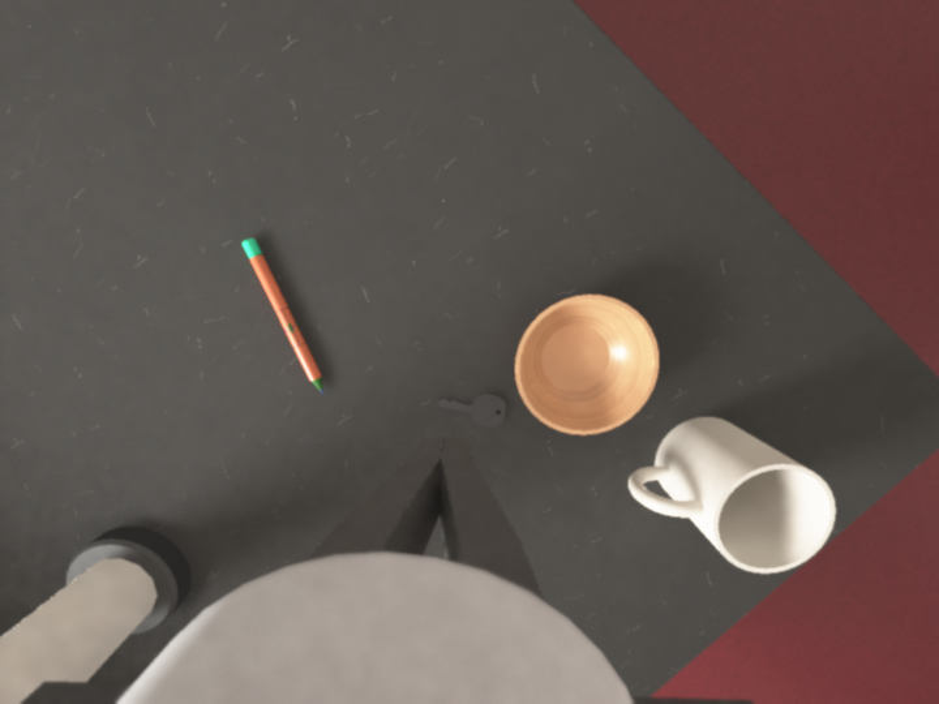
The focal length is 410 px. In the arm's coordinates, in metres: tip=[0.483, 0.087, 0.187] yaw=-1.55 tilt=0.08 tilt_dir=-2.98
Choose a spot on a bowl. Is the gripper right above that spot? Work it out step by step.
Bowl: at (587, 364)
Going straight down, the gripper lands at: (455, 372)
Gap right in the image ≈ 0.100 m
Gap up in the image ≈ 0.009 m
Image right, in the arm's axes = (cos(yaw), sin(yaw)) = (cos(-1.55), sin(-1.55)) = (0.021, -1.000)
Image up, in the arm's axes = (-sin(yaw), cos(yaw)) = (1.000, 0.021)
Move = gap right × image right + gap up × image up = 0.100 × (0.021, -1.000) + 0.009 × (1.000, 0.021) = (0.011, -0.100) m
New position = tip + move = (0.483, 0.087) + (0.011, -0.100) = (0.494, -0.013) m
Length of the move = √(0.011² + (-0.100)²) = 0.101 m
Lined up (within 0.02 m)? 0.101 ≥ 0.02, so no
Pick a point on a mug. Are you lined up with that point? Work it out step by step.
Mug: at (757, 511)
Going straight down, the gripper lands at: (455, 372)
Gap right in the image ≈ 0.226 m
Gap up in the image ≈ -0.094 m
Image right, in the arm's axes = (cos(yaw), sin(yaw)) = (cos(-1.55), sin(-1.55)) = (0.021, -1.000)
Image up, in the arm's axes = (-sin(yaw), cos(yaw)) = (1.000, 0.021)
Move = gap right × image right + gap up × image up = 0.226 × (0.021, -1.000) + (-0.094) × (1.000, 0.021) = (-0.089, -0.228) m
New position = tip + move = (0.483, 0.087) + (-0.089, -0.228) = (0.394, -0.141) m
Length of the move = √((-0.089)² + (-0.228)²) = 0.245 m
Lined up (within 0.02 m)? 0.245 ≥ 0.02, so no
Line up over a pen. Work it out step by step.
Pen: at (283, 312)
Going straight down, the gripper lands at: (455, 372)
Gap right in the image ≈ -0.126 m
Gap up in the image ≈ 0.045 m
Image right, in the arm's axes = (cos(yaw), sin(yaw)) = (cos(-1.55), sin(-1.55)) = (0.021, -1.000)
Image up, in the arm's axes = (-sin(yaw), cos(yaw)) = (1.000, 0.021)
Move = gap right × image right + gap up × image up = -0.126 × (0.021, -1.000) + 0.045 × (1.000, 0.021) = (0.042, 0.127) m
New position = tip + move = (0.483, 0.087) + (0.042, 0.127) = (0.525, 0.214) m
Length of the move = √(0.042² + 0.127²) = 0.134 m
Already lined up (within 0.02 m)? 0.134 ≥ 0.02, so no
